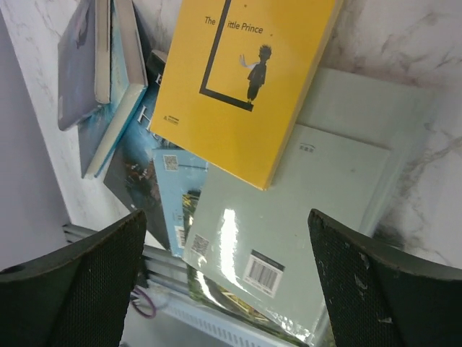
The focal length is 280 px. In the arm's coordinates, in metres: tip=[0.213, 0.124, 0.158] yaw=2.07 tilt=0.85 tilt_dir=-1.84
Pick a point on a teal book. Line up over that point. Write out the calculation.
Teal book: at (102, 130)
Where the gripper would land: (308, 168)
Error right in the picture: about -0.260 m
Error up in the picture: about 0.010 m
Picture right, in the arm's axes = (cos(yaw), sin(yaw)) = (cos(2.07), sin(2.07)) = (-0.479, 0.878)
Picture up, in the arm's axes = (-sin(yaw), cos(yaw)) = (-0.878, -0.479)
Move = error right * picture right + error up * picture up = -0.260 * (-0.479, 0.878) + 0.010 * (-0.878, -0.479) = (0.116, -0.233) m
Goal = tip + move = (0.213, 0.124) + (0.116, -0.233) = (0.329, -0.109) m
Distance to move = sqrt(0.116^2 + (-0.233)^2) = 0.260 m
Lined up already (within 0.02 m)? 0.260 >= 0.02, so no
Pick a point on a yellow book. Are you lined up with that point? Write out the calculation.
Yellow book: at (244, 57)
Where the gripper would land: (308, 168)
Error right in the picture: about -0.062 m
Error up in the picture: about 0.085 m
Picture right, in the arm's axes = (cos(yaw), sin(yaw)) = (cos(2.07), sin(2.07)) = (-0.479, 0.878)
Picture up, in the arm's axes = (-sin(yaw), cos(yaw)) = (-0.878, -0.479)
Move = error right * picture right + error up * picture up = -0.062 * (-0.479, 0.878) + 0.085 * (-0.878, -0.479) = (-0.045, -0.095) m
Goal = tip + move = (0.213, 0.124) + (-0.045, -0.095) = (0.168, 0.029) m
Distance to move = sqrt((-0.045)^2 + (-0.095)^2) = 0.105 m
Lined up (within 0.02 m)? 0.105 >= 0.02, so no
